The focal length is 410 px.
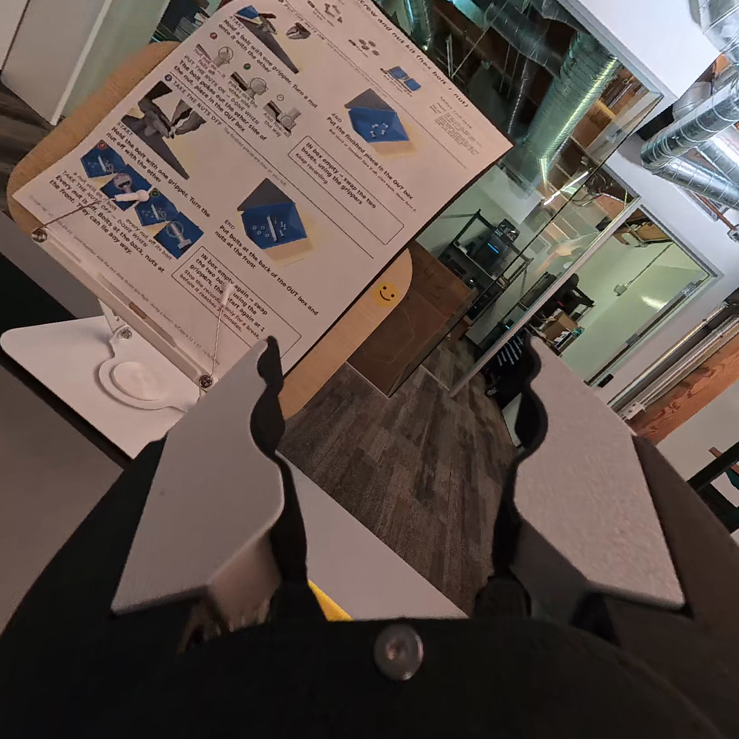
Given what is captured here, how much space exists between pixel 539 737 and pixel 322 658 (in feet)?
0.084

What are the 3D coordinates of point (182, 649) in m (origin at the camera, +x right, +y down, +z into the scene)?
(-0.024, 0.037, 0.056)

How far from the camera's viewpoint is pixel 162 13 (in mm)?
2807

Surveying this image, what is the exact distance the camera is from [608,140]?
299.0cm

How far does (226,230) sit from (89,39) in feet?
10.606

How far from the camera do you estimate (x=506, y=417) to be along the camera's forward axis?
478.7 centimetres

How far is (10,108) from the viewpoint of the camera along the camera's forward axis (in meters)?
2.593

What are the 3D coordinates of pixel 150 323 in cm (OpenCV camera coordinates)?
(-19.5, -4.1, 39.1)

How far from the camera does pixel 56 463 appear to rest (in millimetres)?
394

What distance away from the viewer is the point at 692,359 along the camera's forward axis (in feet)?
12.480

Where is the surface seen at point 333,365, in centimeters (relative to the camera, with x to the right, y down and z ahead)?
(-3.1, -0.3, 39.9)

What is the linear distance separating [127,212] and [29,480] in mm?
247

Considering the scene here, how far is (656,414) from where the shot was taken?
242.2 centimetres

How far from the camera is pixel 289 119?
0.399m

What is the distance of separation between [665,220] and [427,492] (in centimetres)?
309.3

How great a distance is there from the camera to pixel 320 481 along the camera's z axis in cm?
176.9

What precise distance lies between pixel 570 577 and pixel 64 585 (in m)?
0.077

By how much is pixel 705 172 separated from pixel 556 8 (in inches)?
60.97
